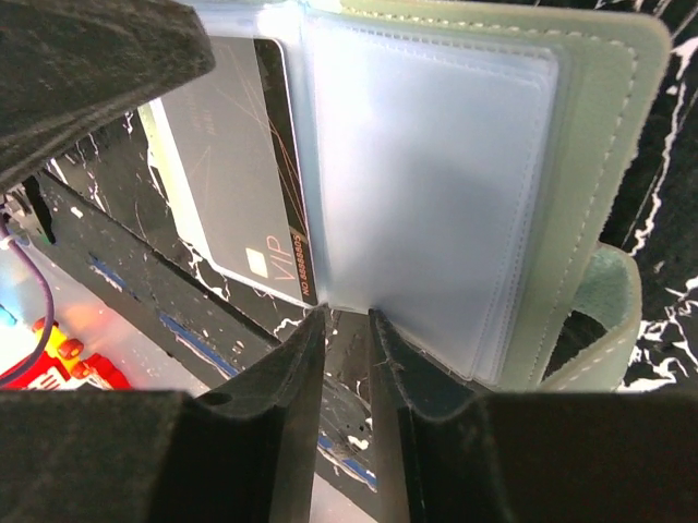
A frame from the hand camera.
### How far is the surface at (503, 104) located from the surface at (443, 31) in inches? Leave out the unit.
0.7

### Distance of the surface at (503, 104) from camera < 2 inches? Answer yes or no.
No

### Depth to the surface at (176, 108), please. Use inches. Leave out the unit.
5.5

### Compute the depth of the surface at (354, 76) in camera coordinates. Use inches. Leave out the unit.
3.9

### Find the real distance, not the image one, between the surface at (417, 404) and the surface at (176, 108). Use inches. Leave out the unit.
4.8

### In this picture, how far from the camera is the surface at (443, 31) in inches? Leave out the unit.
3.3

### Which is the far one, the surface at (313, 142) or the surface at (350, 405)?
surface at (350, 405)

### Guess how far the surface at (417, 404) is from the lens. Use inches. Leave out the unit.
2.8

